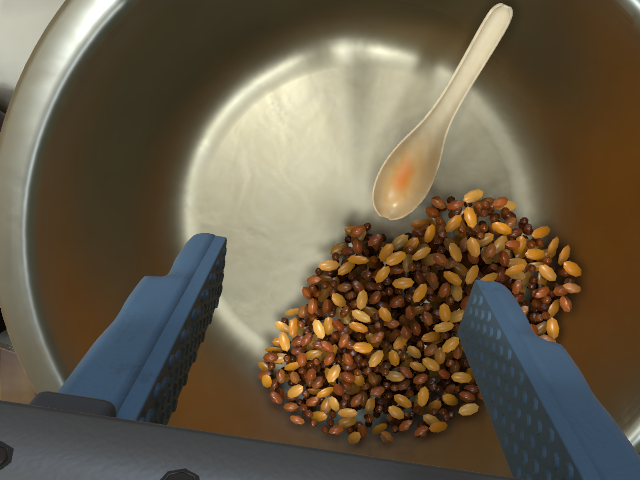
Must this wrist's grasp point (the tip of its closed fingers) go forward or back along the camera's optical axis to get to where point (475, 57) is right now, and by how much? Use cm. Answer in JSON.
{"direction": "forward", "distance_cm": 15.4}

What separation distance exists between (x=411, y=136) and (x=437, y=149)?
0.068 feet

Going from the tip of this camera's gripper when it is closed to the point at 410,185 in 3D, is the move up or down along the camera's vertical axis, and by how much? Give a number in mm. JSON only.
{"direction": "up", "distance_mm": 56}

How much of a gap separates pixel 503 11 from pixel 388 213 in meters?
0.162

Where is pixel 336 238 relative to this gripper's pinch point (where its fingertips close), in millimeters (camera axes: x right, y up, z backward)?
(5, 15, -256)

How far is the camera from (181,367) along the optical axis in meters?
0.107

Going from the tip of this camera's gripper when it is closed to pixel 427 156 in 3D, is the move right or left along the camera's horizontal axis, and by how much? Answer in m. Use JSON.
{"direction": "right", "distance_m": 0.072}

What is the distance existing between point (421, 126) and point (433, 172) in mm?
37

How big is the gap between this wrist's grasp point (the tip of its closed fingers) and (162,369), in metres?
0.071

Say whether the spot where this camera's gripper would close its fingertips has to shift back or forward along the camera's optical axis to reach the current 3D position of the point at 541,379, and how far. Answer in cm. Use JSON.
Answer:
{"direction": "back", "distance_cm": 4.4}

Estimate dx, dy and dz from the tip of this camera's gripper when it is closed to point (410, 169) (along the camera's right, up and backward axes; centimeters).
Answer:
(6.1, 6.8, -22.8)

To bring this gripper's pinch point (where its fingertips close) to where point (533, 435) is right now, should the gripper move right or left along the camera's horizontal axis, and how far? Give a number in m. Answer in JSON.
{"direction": "right", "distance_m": 0.036}

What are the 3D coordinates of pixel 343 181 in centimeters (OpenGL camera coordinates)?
(1.8, 4.6, -39.3)

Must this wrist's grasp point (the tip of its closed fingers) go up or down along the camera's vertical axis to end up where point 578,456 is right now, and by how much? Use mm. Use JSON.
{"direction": "down", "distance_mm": 24}

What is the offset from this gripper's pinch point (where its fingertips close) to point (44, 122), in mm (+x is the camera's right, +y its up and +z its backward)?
(-151, 75, -107)

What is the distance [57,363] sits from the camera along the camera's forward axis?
304mm

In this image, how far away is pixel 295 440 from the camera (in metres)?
0.408

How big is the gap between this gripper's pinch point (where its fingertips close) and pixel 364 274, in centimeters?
23.9

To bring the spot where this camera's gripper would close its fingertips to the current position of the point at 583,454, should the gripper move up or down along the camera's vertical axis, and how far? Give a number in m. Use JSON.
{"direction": "down", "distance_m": 0.024}

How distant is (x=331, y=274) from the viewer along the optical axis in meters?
0.402
